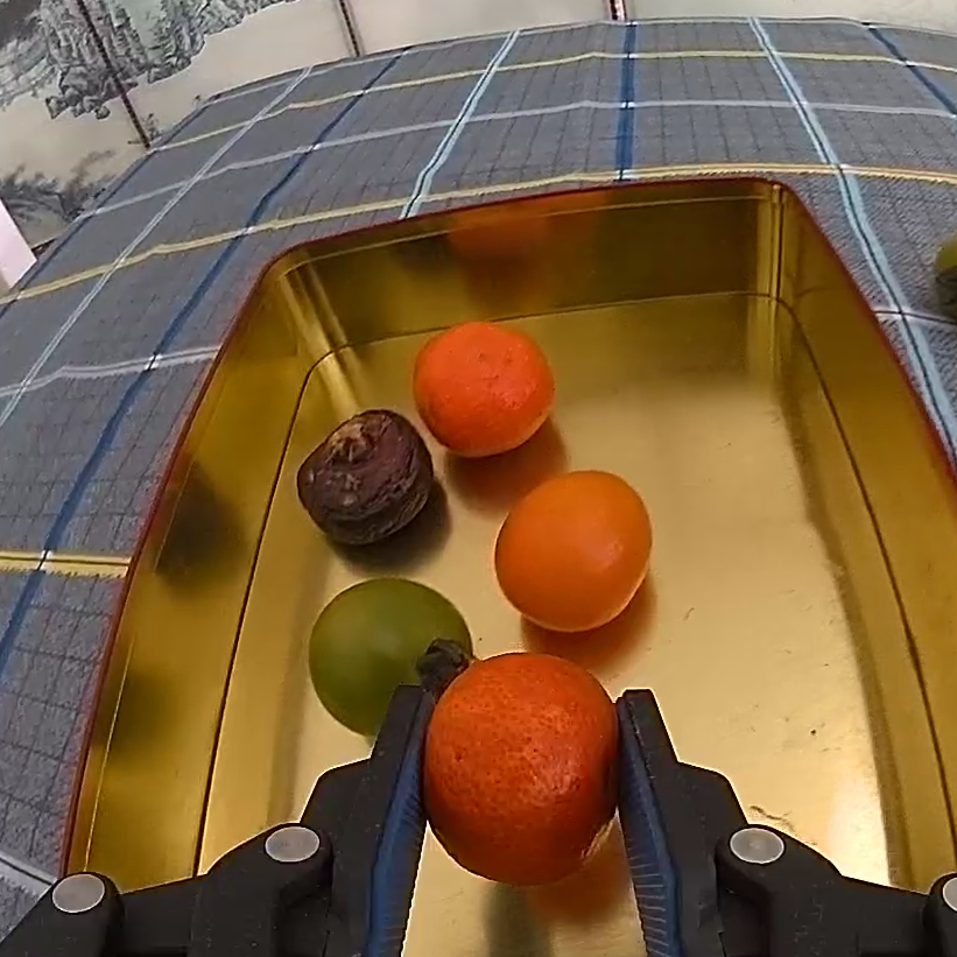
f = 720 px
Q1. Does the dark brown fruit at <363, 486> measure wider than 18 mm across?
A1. yes

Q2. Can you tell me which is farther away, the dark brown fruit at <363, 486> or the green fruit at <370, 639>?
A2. the dark brown fruit

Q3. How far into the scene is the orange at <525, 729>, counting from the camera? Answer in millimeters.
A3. about 101 mm

